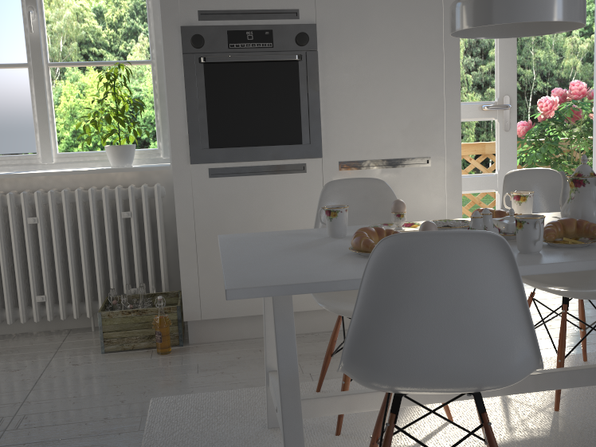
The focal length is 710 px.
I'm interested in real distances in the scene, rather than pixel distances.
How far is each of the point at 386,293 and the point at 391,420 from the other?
346 mm

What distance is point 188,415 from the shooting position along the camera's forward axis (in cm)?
253

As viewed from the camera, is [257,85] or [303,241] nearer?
[303,241]

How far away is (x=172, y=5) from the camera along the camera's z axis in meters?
3.14

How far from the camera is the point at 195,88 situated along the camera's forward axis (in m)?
3.19

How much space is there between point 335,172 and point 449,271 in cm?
198

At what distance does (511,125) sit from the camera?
14.0 ft

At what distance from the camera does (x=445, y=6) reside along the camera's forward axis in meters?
3.30

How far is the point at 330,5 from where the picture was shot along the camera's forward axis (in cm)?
323

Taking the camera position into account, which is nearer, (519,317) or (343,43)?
(519,317)

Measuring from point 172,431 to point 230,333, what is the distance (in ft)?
3.40

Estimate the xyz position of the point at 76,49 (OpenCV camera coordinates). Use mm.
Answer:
(-3513, -2768, 11421)

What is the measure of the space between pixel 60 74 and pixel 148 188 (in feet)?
28.0

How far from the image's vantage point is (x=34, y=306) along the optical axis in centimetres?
359

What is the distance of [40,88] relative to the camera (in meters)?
3.75

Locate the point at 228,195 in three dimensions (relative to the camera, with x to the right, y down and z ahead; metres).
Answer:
(-0.32, -0.13, 3.28)

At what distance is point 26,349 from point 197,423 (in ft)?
4.55

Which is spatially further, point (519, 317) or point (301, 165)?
point (301, 165)

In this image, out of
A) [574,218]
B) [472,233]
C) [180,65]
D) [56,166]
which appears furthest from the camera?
[56,166]

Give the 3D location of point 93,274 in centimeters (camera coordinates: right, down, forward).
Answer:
(-107, 27, 376)

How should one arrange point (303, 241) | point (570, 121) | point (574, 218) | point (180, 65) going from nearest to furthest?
1. point (574, 218)
2. point (303, 241)
3. point (180, 65)
4. point (570, 121)

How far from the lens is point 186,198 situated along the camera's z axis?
3262 millimetres

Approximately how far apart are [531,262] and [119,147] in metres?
2.48
